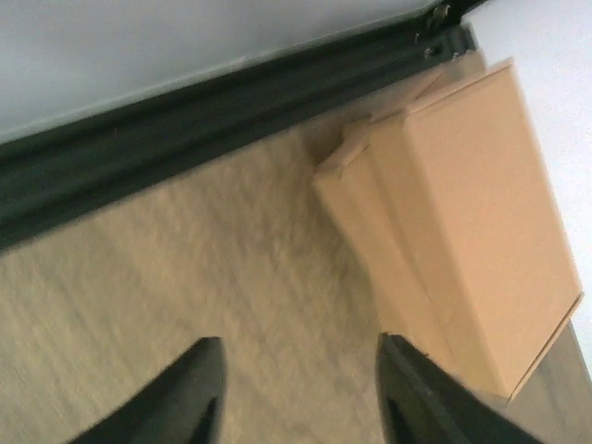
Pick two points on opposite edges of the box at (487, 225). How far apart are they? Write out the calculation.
Real span: about 15.3 cm
Edge pixels: (372, 280), (551, 196)
Apparent span = sqrt((551 - 372)^2 + (280 - 196)^2) = 198 px
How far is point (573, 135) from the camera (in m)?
0.409
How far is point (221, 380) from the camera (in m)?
0.096
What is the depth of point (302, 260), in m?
0.276
